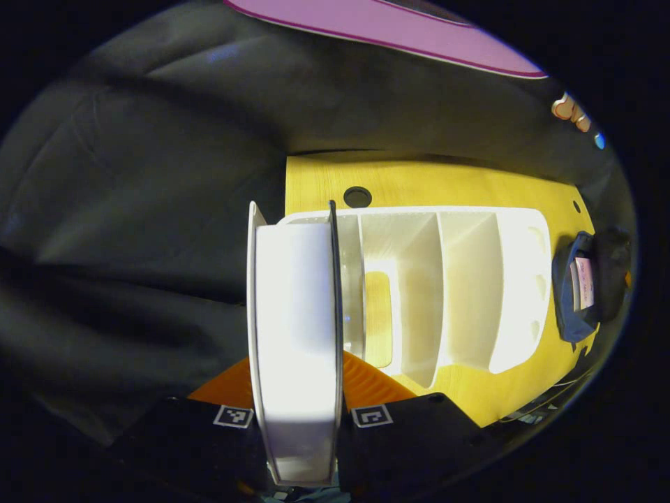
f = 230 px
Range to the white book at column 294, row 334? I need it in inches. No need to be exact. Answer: Close to 4 inches.
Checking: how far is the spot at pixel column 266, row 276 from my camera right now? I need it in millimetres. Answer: I'd say 95 millimetres.
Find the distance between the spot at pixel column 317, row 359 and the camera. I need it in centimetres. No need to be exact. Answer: 9 centimetres or so.
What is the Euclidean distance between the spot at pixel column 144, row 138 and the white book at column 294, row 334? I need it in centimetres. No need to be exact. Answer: Just about 30 centimetres.
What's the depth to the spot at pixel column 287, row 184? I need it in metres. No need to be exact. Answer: Looks like 0.40 metres.
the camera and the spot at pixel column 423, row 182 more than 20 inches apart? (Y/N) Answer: N.
